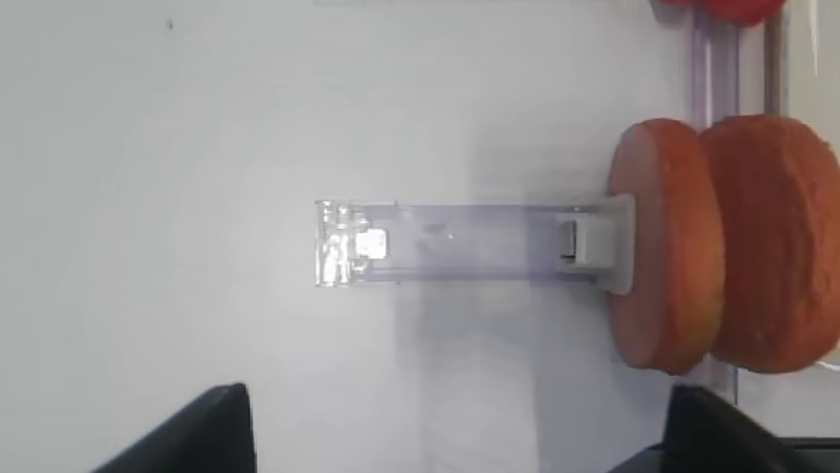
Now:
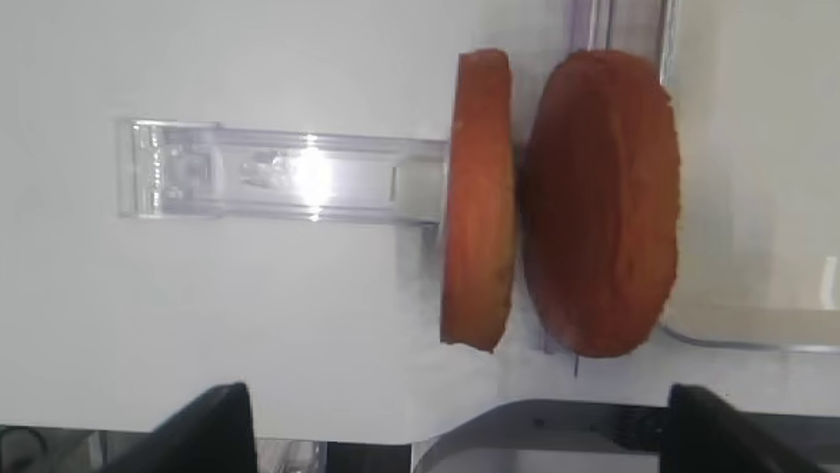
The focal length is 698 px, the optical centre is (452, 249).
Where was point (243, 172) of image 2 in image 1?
[419, 242]
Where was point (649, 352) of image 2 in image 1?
[785, 382]
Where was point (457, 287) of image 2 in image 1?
[679, 306]
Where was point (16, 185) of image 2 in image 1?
[222, 265]
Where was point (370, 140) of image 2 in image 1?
[528, 208]
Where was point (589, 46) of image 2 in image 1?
[709, 118]
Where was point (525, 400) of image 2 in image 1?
hidden
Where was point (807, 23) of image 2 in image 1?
out of view
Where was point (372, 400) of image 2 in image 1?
[537, 444]
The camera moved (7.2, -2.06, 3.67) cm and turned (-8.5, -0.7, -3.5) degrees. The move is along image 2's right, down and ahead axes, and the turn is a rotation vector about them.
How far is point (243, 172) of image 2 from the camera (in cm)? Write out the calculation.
In image 1: (419, 242)
Lens distortion: small
With the camera's turn undone = (419, 242) rotated by (8.5, 0.7, 3.5) degrees = (431, 136)
Shift in x = 431 - 243 = 188 px
Pixels from centre = 431 - 452 = -21 px
Depth = (focal length * move right - pixels from centre * move ahead) / shift = (698 * 7.2 - (-21) * 3.67) / 188 = (5025.6 - (-77.07)) / 188 = 5102.67 / 188 = 27.1 cm
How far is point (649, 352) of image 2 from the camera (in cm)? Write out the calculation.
In image 1: (785, 382)
Lens distortion: small
With the camera's turn undone = (785, 382) rotated by (8.5, 0.7, 3.5) degrees = (784, 297)
Shift in x = 784 - 649 = 135 px
Pixels from centre = 784 - 452 = 332 px
Depth = (focal length * move right - pixels from centre * move ahead) / shift = (698 * 7.2 - 332 * 3.67) / 135 = (5025.6 - 1218.44) / 135 = 3807.16 / 135 = 28.2 cm
